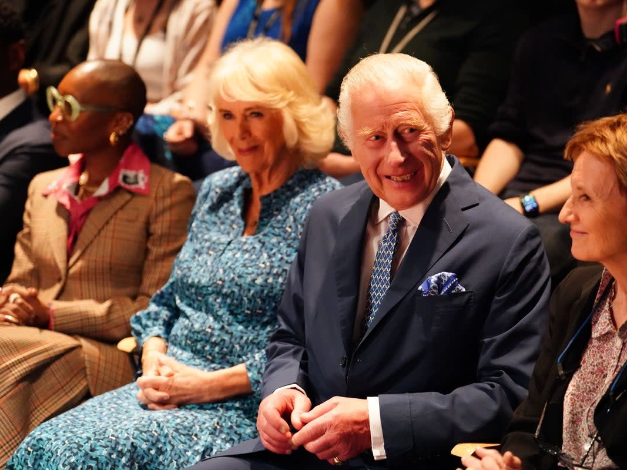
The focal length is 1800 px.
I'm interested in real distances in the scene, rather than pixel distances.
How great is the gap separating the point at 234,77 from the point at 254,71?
67 mm

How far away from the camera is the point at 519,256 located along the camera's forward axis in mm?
4466

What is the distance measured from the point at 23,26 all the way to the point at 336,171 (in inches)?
87.3

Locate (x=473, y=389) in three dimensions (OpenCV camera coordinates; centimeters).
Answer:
(39, 38, 439)

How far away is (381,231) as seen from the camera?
4.92 meters

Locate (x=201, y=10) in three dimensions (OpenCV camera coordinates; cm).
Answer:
(-56, -112, 896)

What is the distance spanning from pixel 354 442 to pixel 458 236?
1.94ft

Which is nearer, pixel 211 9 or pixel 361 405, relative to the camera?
pixel 361 405

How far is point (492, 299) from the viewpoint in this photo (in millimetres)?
4478

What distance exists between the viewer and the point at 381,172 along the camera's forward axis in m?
4.68

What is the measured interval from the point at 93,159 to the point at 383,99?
8.76ft

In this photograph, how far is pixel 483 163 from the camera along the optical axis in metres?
6.87

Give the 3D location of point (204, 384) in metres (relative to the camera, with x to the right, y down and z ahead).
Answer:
(-0.34, 0.46, 5.54)

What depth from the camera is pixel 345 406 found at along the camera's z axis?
4.44 m

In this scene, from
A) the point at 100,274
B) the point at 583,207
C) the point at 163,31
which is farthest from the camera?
the point at 163,31

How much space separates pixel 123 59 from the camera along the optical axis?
898 centimetres

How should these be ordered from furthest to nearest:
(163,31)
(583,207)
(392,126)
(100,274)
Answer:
(163,31) → (100,274) → (392,126) → (583,207)

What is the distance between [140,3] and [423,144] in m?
4.74

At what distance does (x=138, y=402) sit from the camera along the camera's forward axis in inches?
225

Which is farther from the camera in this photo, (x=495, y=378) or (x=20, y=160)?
(x=20, y=160)

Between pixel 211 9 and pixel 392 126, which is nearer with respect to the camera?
pixel 392 126

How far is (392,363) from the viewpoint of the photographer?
4565 mm

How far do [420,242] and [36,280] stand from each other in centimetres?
278
